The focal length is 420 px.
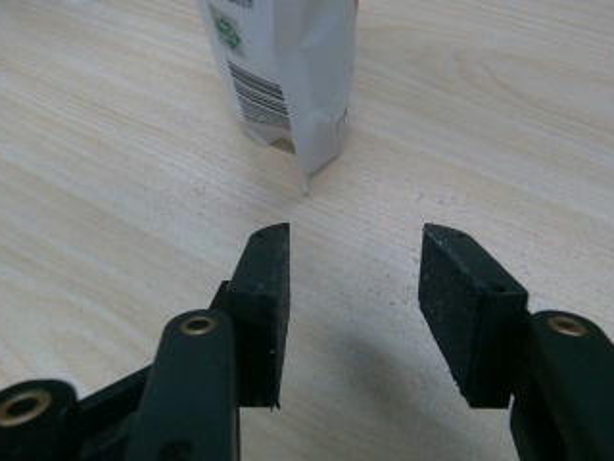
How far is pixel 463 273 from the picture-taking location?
0.076 m

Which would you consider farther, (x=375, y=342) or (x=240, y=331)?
(x=375, y=342)

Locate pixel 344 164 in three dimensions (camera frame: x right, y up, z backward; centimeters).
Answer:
(1.5, 2.6, -16.5)

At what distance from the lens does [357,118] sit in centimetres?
17.8

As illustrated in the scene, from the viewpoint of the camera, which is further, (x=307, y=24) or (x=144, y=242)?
(x=144, y=242)

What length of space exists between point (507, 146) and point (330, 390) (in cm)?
12.0

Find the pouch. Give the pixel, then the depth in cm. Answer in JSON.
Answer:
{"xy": [284, 66], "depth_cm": 11.3}

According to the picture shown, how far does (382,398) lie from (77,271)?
10.9 centimetres

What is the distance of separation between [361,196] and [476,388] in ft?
0.308

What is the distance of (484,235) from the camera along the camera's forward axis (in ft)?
0.483

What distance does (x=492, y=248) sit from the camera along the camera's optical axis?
0.144 m

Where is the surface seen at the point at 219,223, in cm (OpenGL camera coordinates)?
(-3.1, 0.2, -15.3)

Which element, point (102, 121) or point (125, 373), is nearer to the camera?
point (125, 373)

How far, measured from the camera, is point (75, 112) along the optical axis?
185 mm

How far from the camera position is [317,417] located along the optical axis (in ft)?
0.387

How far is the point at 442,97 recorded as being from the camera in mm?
184

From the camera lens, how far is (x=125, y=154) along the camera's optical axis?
6.73 inches

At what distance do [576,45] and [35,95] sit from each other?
259 millimetres
